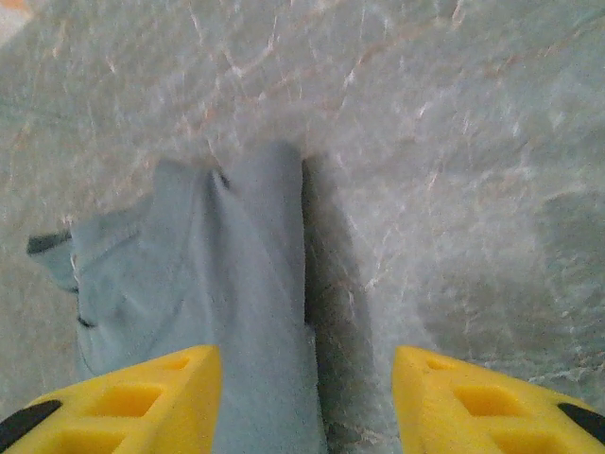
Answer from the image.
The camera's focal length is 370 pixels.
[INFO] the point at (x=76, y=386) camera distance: 2.8 inches
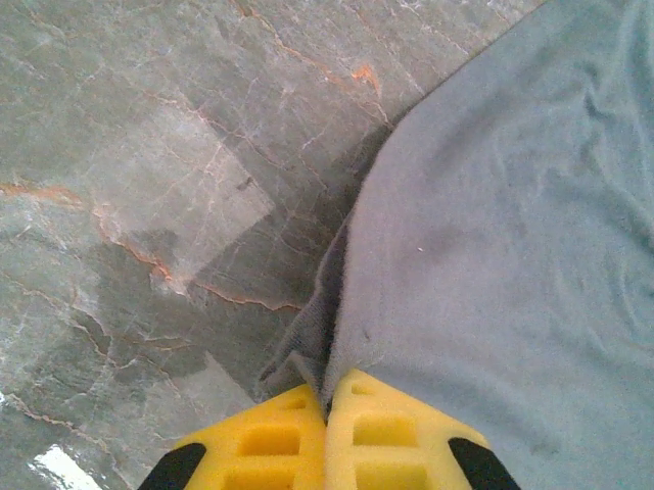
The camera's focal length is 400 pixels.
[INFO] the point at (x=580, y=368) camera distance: 11.1 inches
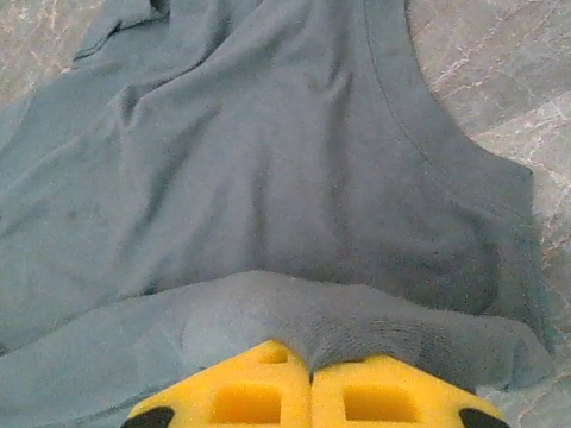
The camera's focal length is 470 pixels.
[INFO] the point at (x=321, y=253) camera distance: 11.6 inches
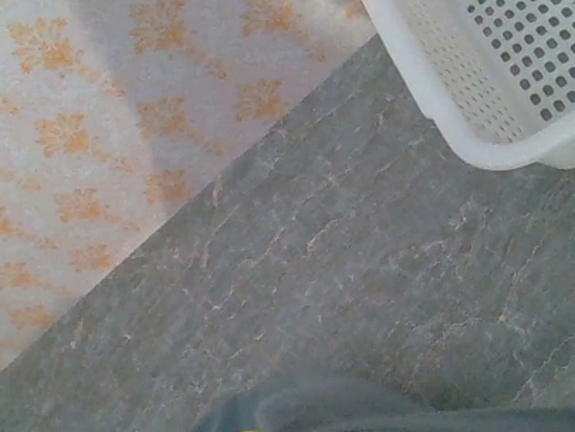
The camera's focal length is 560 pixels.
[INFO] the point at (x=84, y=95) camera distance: 19.5 inches
